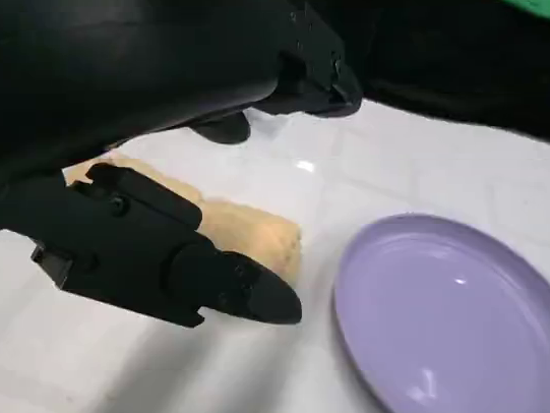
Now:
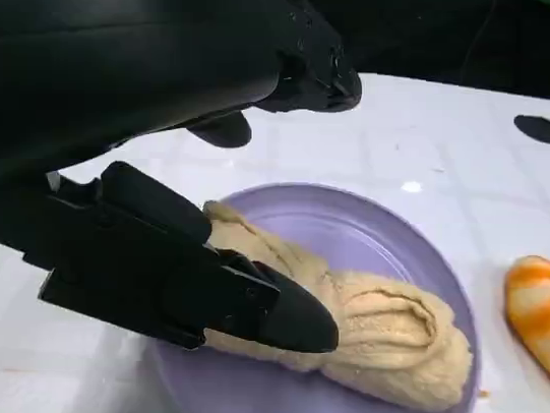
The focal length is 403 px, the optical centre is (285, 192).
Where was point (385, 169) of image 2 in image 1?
[511, 220]
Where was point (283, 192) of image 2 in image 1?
[429, 223]
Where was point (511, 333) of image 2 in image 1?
out of view
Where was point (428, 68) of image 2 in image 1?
[543, 129]
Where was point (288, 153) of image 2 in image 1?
[426, 189]
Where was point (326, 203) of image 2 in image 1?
[464, 240]
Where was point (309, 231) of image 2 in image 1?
[447, 260]
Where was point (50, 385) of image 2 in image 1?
[252, 333]
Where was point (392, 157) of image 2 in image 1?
[518, 210]
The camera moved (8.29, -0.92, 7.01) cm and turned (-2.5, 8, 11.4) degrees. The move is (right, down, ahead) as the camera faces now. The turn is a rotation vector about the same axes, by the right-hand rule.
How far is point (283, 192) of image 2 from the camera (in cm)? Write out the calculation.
In image 1: (429, 223)
Lens distortion: small
Without the rotation = (429, 223) rotated by (2.5, -8, -11.4) degrees = (370, 182)
Disparity in x = 370 - 283 = 87 px
Pixels from centre = 370 - 285 = 85 px
Depth = (focal length · move right - pixels from centre · move ahead) / disparity = (403 · 8.29 - 85 · 7.01) / 87 = (3340.87 - 595.85) / 87 = 2745.02 / 87 = 31.6 cm
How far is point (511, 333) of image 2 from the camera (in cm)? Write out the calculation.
In image 1: out of view, so can't triangulate
Depth ≈ 27.3 cm
